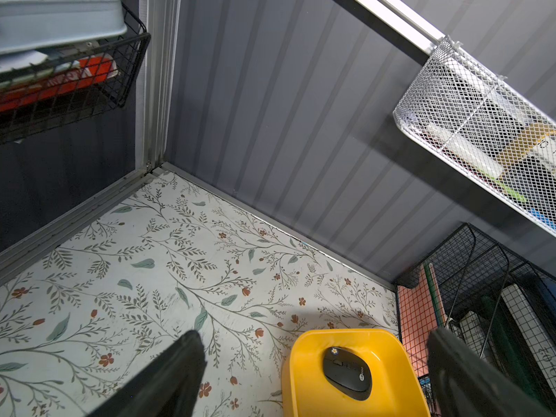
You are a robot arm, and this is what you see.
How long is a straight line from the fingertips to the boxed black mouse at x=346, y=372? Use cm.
37.6
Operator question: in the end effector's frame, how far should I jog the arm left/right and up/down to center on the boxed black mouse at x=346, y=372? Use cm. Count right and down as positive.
5.8, 32.8
